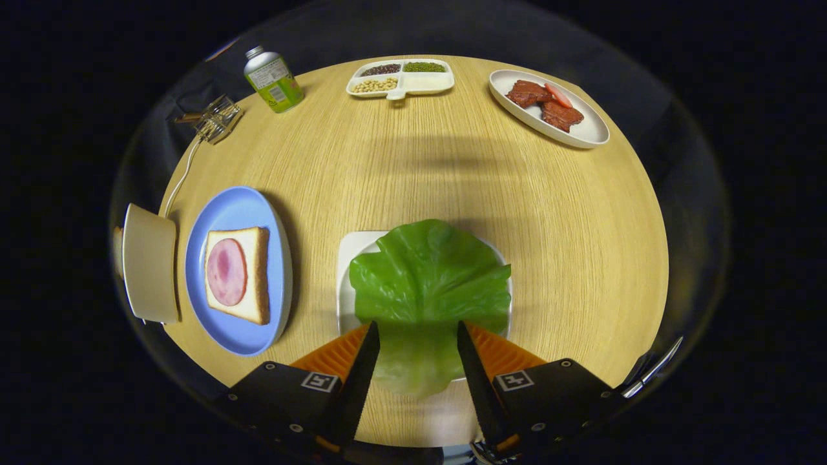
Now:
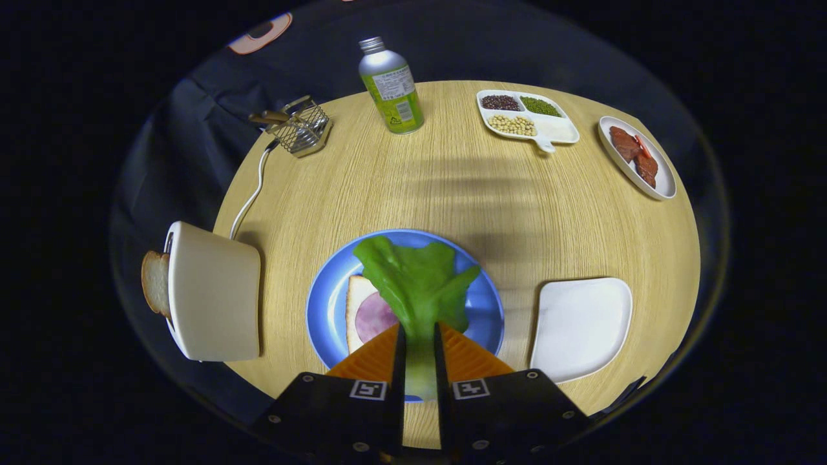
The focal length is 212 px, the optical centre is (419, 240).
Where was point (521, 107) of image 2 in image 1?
[398, 70]
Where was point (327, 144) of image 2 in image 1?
[233, 131]
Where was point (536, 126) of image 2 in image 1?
[400, 82]
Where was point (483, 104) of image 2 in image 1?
[361, 74]
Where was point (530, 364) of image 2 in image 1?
hidden
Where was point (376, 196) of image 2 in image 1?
[244, 167]
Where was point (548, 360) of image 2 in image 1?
hidden
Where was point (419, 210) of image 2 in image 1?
[264, 174]
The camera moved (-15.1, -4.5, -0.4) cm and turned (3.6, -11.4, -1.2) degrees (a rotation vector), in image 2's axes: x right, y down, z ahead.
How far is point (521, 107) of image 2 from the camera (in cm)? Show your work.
In image 1: (398, 70)
Lens distortion: too large to triangulate
Depth ≈ 26.1 cm
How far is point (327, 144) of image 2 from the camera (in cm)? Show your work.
In image 1: (233, 131)
Lens distortion: too large to triangulate
Depth ≈ 33.4 cm
